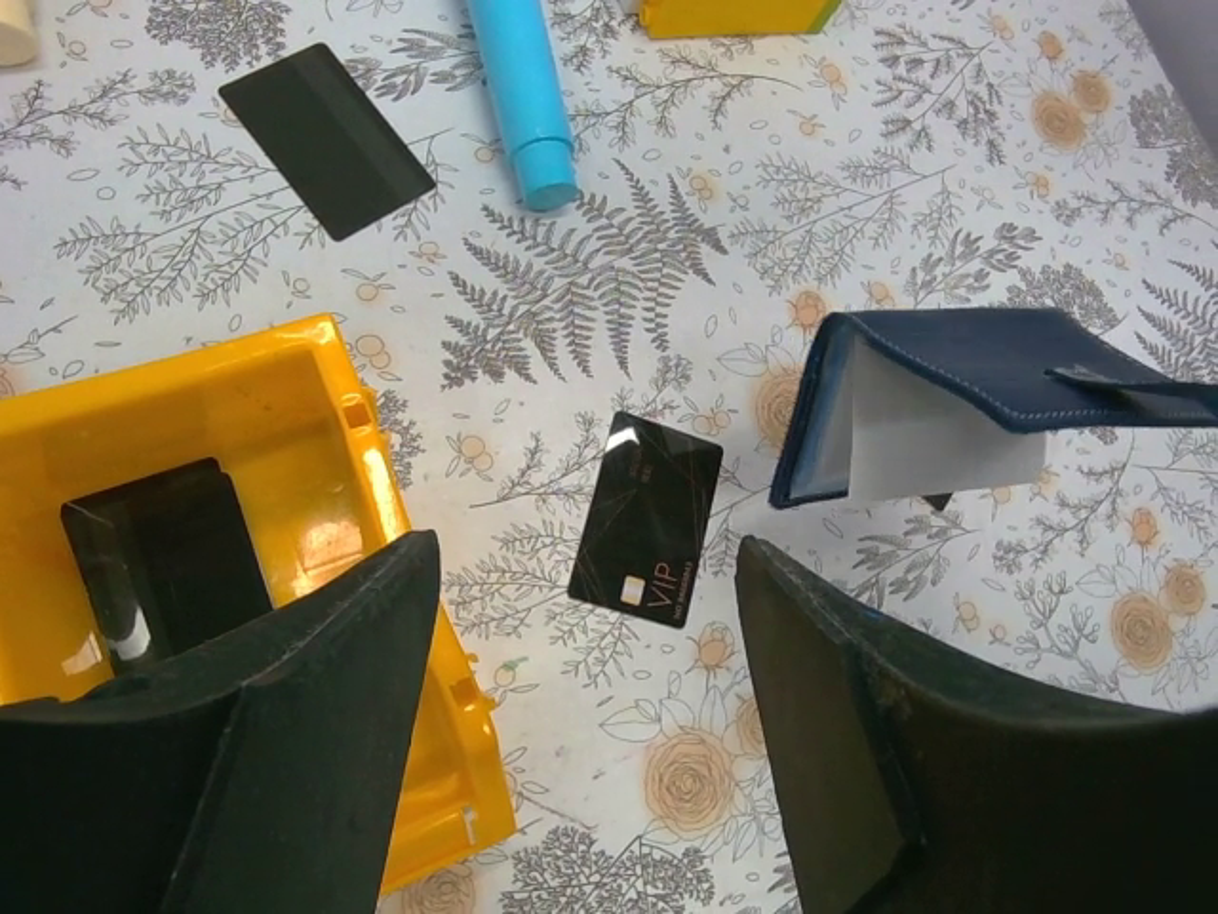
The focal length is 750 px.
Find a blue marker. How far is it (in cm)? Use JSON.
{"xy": [524, 96], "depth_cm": 32.2}
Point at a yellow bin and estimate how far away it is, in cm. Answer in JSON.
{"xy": [286, 419], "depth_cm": 27.3}
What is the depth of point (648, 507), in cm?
32.7
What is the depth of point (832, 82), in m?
0.41
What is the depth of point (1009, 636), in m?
0.36
